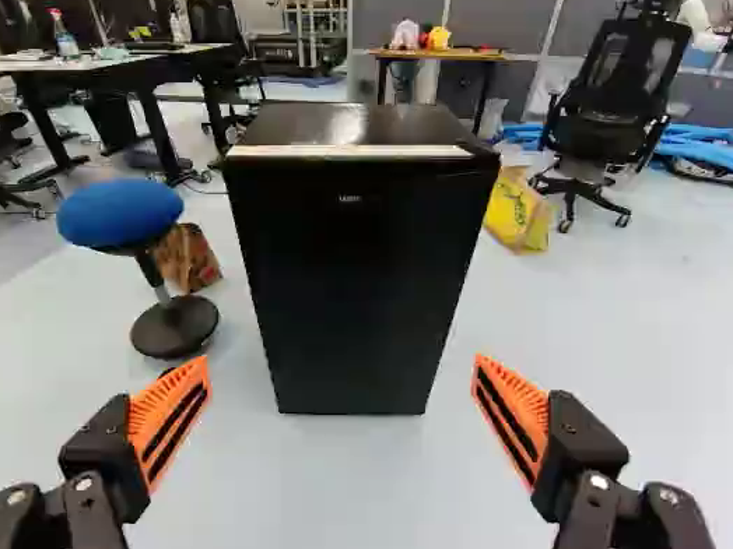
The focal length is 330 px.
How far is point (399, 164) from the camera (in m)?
0.55
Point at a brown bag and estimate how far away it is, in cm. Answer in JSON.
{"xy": [186, 260], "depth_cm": 140.1}
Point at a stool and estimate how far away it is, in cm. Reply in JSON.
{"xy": [115, 215], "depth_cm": 82.6}
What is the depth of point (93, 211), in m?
0.81
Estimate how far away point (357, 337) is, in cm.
79.9
